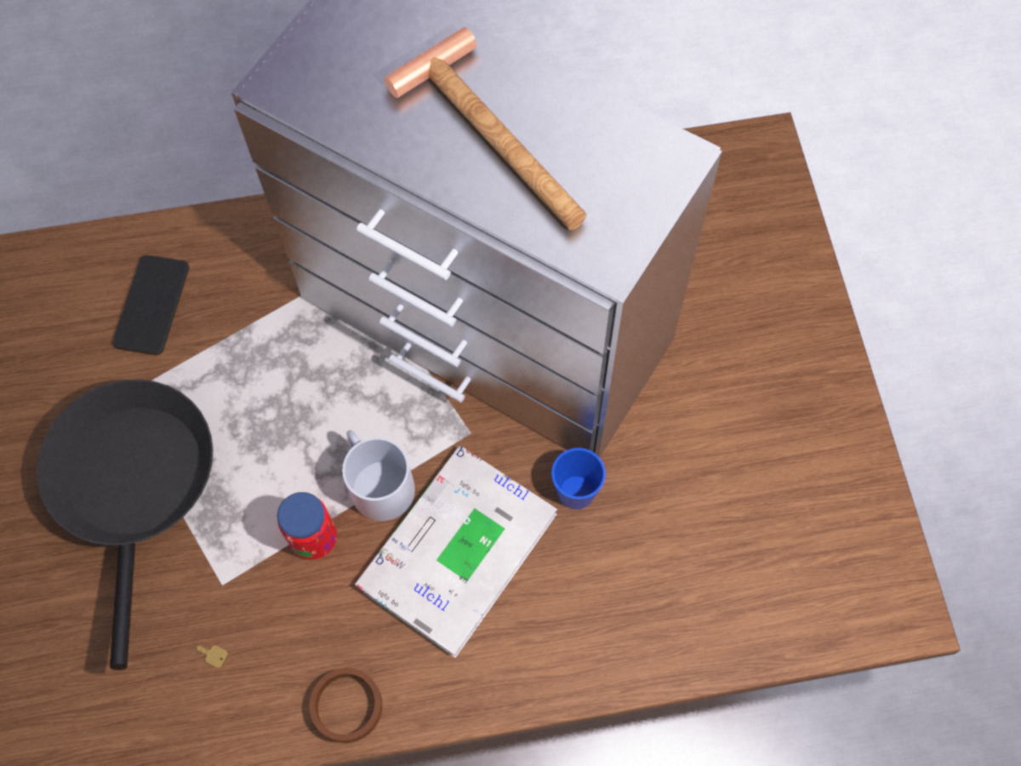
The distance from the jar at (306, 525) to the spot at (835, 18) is one hundred ninety-four centimetres.
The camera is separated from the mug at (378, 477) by one hundred seventy-four centimetres.
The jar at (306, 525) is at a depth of one hundred sixty centimetres.
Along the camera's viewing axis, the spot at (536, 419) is one hundred seventy-one centimetres out.
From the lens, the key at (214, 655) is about one hundred sixty-four centimetres away.
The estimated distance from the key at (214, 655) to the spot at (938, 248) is one hundred seventy-seven centimetres.
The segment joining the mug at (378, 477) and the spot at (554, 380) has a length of thirty-three centimetres.
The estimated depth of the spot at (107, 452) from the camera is one hundred seventy-five centimetres.
